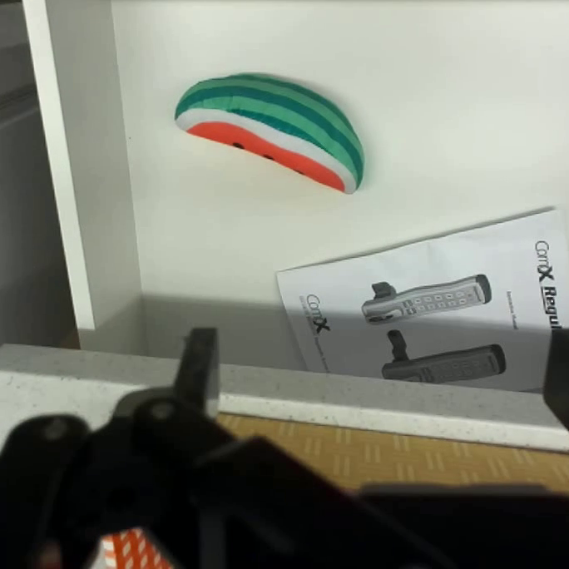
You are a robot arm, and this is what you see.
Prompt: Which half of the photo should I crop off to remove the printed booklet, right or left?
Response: right

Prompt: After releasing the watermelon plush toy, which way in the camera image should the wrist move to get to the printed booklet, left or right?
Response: right

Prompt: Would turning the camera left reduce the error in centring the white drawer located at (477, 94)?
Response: no

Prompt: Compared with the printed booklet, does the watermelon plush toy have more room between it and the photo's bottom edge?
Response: yes

